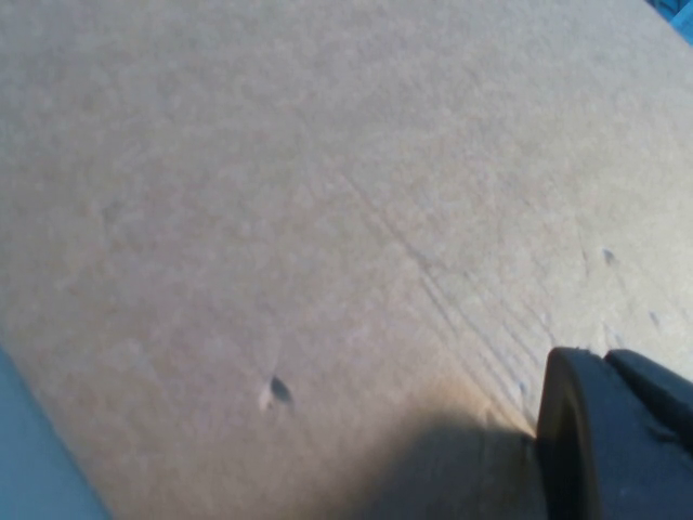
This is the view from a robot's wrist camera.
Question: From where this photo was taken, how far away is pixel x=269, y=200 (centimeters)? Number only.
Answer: 14.8

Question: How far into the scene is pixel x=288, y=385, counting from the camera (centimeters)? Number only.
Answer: 12.5

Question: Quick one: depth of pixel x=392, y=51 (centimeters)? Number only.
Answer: 20.5

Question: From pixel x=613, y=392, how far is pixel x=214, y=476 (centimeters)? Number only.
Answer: 6.4

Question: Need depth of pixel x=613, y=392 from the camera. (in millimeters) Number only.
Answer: 98

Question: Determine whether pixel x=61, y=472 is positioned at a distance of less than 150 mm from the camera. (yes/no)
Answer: yes

